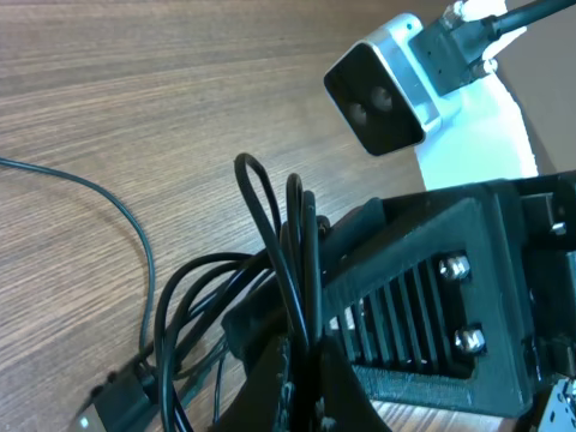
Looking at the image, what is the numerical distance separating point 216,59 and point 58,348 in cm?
26.5

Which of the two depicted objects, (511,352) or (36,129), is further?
(36,129)

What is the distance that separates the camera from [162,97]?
0.318m

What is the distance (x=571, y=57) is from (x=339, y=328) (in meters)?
0.804

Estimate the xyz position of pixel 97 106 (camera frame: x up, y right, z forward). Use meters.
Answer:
(0.079, -0.137, 0.287)

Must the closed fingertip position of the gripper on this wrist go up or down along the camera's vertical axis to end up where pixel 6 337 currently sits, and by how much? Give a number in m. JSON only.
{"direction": "down", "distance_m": 0.033}

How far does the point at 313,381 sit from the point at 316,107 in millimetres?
365

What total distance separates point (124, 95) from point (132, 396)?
0.212 metres

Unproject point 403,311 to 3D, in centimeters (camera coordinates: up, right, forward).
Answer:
(-2.7, 3.2, 10.7)

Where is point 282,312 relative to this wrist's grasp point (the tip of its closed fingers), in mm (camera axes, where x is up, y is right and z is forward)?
(8, -5, 11)

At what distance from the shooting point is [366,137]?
0.539ft

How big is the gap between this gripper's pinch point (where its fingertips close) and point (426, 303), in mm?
37

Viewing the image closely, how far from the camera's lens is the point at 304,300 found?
0.315 feet

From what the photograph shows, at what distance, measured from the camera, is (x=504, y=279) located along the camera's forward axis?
0.325 ft

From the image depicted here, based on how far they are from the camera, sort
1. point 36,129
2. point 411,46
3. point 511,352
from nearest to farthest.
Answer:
1. point 511,352
2. point 411,46
3. point 36,129

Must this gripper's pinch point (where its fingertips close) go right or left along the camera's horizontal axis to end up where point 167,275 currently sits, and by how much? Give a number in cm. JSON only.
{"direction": "left", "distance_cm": 8.8}

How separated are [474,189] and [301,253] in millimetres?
50

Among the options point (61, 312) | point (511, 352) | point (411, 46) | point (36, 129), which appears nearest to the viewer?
point (511, 352)

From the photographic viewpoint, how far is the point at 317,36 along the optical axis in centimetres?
45.2

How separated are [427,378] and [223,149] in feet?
0.881

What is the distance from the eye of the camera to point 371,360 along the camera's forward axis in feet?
0.357

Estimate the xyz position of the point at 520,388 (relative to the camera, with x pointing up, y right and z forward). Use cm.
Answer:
(-4.5, 6.1, 9.8)

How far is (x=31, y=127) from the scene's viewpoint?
0.259m

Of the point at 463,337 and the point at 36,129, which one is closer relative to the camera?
the point at 463,337

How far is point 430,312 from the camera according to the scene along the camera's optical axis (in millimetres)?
105

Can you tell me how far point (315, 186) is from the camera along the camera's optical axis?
37.9cm
